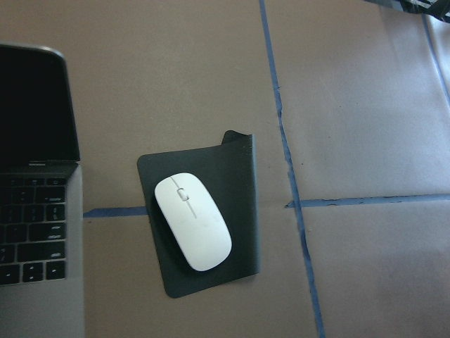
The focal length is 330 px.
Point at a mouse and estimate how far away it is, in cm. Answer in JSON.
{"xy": [193, 215], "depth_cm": 35.4}
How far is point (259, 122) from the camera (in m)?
0.462
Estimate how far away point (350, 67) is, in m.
0.570
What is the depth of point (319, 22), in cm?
57.6
